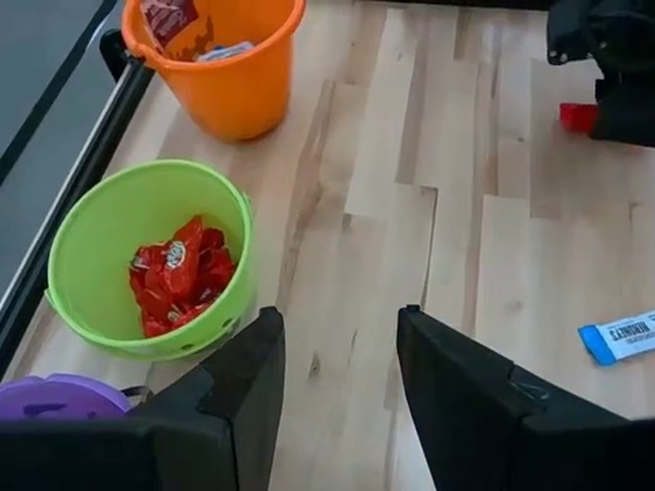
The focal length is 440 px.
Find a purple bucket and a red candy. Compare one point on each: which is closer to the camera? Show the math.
Purple bucket: pixel (63, 396), depth ~ 27.8 cm
Red candy: pixel (182, 270), depth ~ 35.8 cm
Depths: 27.8 < 35.8
Closer to the camera: purple bucket
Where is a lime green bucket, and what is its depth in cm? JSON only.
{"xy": [139, 205], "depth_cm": 36.9}
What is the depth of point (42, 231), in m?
0.45
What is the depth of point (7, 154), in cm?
164.1
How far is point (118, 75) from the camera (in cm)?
57.9
